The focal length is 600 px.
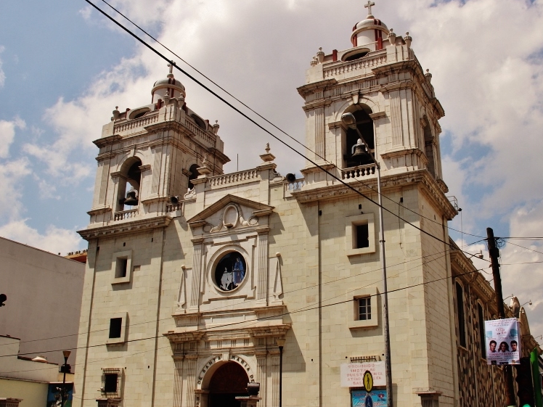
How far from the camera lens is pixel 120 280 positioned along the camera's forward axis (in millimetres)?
34771

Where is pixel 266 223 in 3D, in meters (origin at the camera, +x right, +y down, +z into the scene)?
(-0.24, 1.03, 31.54)

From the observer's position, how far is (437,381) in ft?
85.0

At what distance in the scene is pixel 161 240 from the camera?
34.7 m

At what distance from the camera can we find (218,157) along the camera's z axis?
135 feet

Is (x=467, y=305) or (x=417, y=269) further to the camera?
(x=467, y=305)

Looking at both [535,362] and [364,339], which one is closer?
[535,362]

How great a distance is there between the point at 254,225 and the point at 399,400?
38.8 ft

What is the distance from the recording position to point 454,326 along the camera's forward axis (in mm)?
30287

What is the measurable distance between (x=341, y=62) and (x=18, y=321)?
34.1 m

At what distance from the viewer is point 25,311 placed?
50.0 meters

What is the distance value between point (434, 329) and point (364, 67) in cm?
1432

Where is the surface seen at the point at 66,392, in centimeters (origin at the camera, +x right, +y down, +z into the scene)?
(-1365, 1263, 4013)

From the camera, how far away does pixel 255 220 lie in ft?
105

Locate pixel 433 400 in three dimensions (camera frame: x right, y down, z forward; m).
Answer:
(6.64, 8.05, 23.98)

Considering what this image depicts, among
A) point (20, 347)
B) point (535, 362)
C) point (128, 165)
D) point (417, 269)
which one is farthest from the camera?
point (20, 347)

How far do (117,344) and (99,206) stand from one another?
29.8 ft

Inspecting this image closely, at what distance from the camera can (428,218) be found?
29.1 meters

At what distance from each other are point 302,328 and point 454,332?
8220 millimetres

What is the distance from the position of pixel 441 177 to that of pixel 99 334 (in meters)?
21.2

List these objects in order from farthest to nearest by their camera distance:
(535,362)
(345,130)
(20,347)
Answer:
(20,347)
(345,130)
(535,362)

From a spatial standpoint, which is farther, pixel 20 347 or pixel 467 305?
pixel 20 347

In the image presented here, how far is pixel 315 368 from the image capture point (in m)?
27.1
